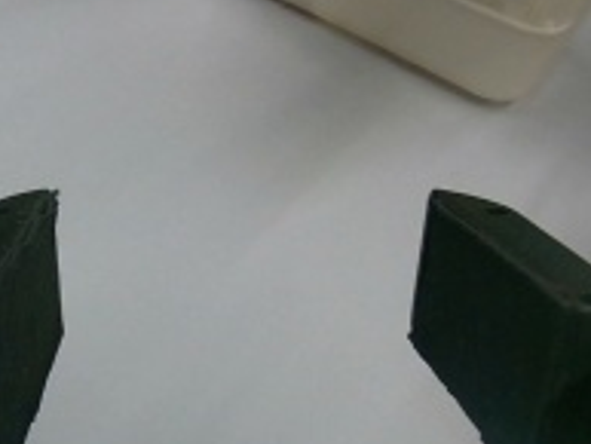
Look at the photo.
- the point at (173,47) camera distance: 14.6 in
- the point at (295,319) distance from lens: 10.1 in
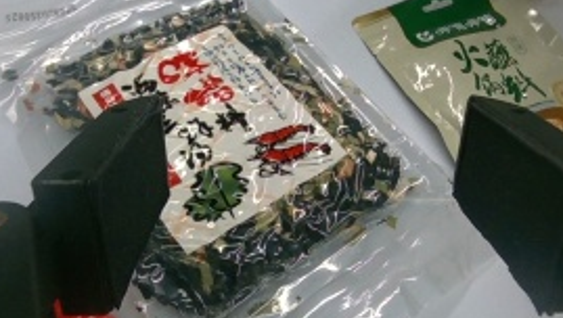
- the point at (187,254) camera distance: 8.0 in
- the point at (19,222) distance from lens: 2.9 in
